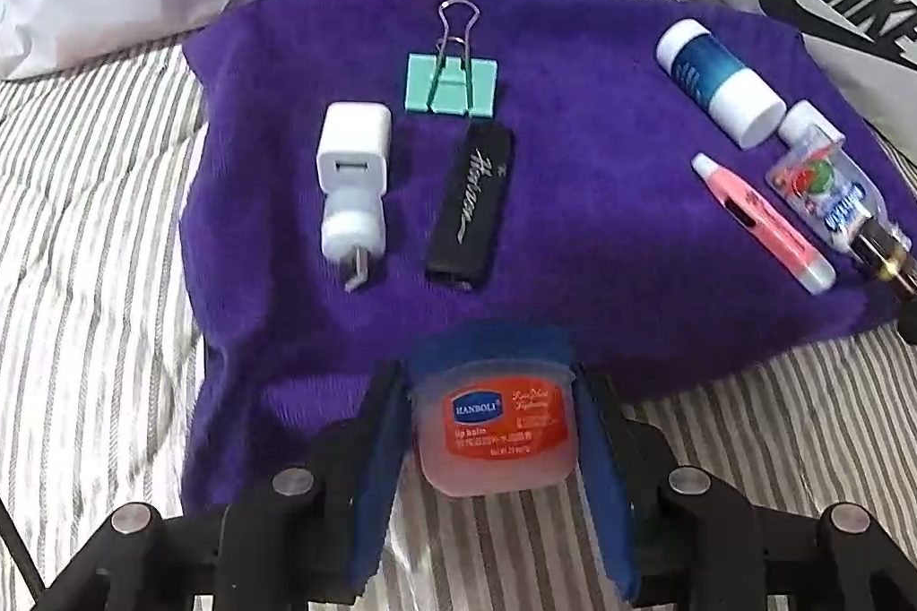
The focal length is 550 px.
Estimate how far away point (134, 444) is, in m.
0.15
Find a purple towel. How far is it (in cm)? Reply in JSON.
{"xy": [587, 188], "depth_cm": 24.1}
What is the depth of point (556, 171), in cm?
24.3
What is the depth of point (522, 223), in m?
0.22
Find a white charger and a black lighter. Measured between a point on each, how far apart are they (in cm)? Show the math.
White charger: at (354, 174), depth ≈ 21.0 cm
Black lighter: at (472, 205), depth ≈ 21.2 cm
Difference in the image plane ≈ 4.8 cm
Depth difference = 21.2 − 21.0 = 0.2 cm
Total distance = √(difference in the image plane² + depth difference²) = √(4.8² + 0.2²) = 4.8 cm
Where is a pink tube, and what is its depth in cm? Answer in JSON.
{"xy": [762, 219], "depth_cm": 23.2}
